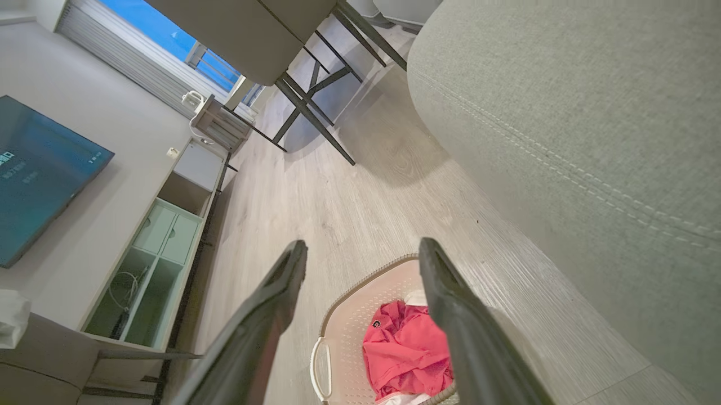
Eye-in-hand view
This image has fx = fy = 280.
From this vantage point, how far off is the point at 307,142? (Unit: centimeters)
Looks like 167.8 centimeters.
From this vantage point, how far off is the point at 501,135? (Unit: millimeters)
Somewhere near 265 millimeters.
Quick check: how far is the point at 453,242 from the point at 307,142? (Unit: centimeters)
They're about 126.4 centimeters apart.
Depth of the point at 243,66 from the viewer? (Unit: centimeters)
Depth: 87.9 centimeters.
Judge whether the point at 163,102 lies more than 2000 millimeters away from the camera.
Yes
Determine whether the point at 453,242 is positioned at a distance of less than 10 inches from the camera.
No
